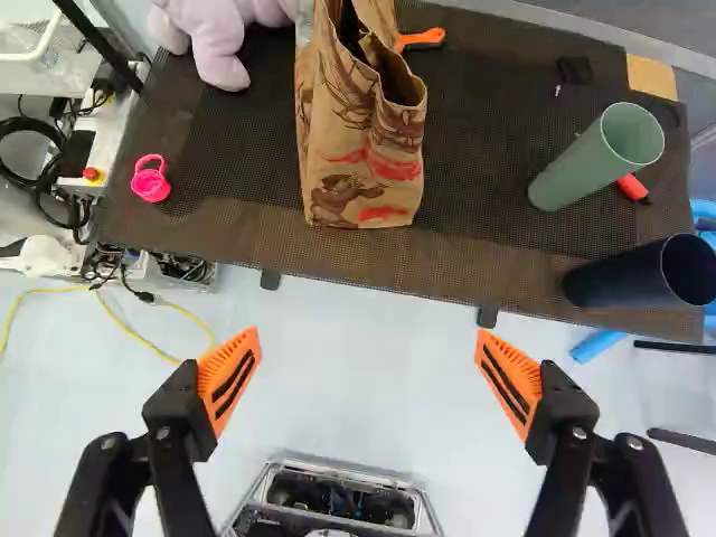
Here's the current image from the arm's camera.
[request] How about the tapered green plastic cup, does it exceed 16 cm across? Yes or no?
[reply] no
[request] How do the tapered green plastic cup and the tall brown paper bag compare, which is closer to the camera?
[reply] tall brown paper bag
